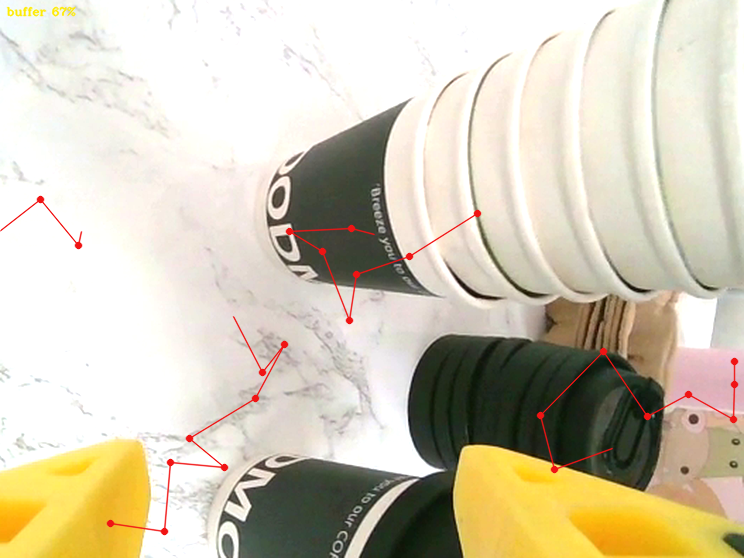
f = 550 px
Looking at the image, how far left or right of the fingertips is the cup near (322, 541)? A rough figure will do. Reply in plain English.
Roughly 6 millimeters right.
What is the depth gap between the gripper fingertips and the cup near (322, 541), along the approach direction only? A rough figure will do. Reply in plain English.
54 millimeters along the approach axis.
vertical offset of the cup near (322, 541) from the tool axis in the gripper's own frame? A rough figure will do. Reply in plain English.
That's 92 millimeters down, gripper frame.
